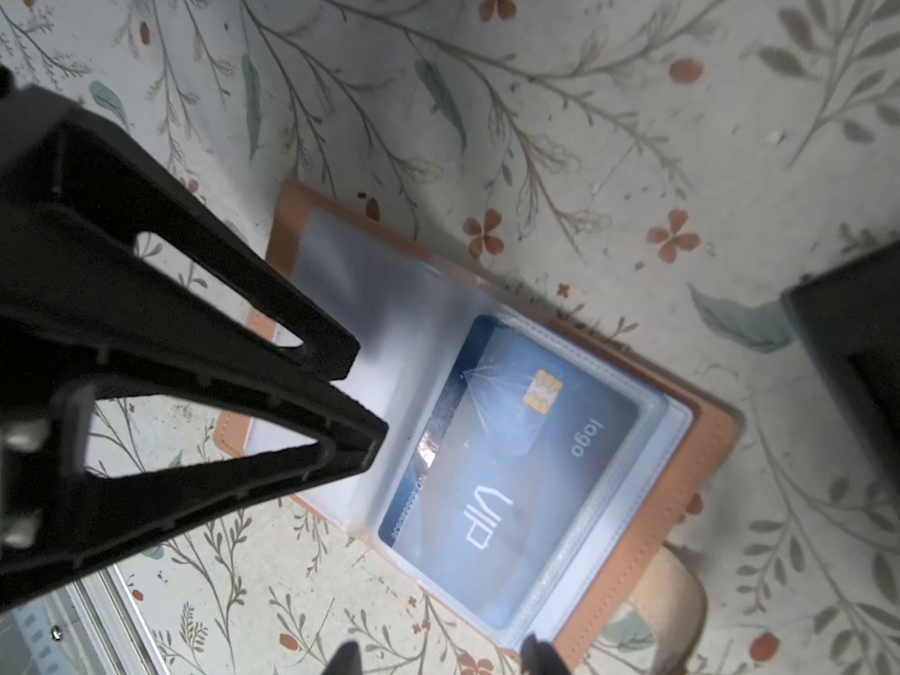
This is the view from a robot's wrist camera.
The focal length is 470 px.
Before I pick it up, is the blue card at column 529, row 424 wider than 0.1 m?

No.

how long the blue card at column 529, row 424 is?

Approximately 0.085 m.

